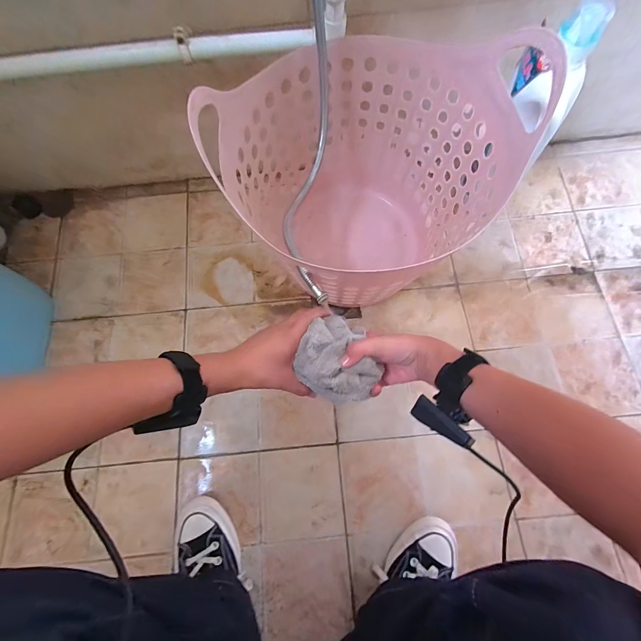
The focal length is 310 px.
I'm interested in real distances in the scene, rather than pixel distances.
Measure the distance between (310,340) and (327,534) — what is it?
386 mm

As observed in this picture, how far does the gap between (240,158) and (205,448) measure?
1.691 ft

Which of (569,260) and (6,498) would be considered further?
(569,260)

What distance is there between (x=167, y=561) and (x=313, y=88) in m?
0.840

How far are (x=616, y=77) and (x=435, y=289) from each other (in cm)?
53.4

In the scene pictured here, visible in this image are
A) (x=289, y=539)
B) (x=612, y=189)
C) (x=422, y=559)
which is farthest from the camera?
(x=612, y=189)

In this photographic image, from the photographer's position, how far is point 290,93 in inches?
19.69

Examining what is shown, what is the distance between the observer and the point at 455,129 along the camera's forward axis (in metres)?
0.502

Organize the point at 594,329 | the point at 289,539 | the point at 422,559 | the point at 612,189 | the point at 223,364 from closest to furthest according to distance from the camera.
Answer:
the point at 223,364 → the point at 422,559 → the point at 289,539 → the point at 594,329 → the point at 612,189

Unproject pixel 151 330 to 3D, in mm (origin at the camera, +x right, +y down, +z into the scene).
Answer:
(-358, 21, 653)

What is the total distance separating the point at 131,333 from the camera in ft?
2.115

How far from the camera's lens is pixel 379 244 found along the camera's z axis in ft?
2.281

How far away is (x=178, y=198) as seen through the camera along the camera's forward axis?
73.3 cm

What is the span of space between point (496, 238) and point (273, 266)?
510 millimetres

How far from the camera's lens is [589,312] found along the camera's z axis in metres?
0.649

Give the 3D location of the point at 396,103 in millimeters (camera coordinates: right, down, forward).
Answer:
(134, -381, 539)

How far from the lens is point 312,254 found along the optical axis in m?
0.695

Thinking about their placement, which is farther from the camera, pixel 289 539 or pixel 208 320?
pixel 208 320

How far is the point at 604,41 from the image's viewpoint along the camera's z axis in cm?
56.0

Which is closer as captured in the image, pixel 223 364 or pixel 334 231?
pixel 223 364

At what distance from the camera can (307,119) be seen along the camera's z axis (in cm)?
56.0

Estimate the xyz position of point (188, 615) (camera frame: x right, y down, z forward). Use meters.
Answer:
(-0.143, 0.319, 0.332)

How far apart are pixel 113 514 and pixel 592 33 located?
1069mm
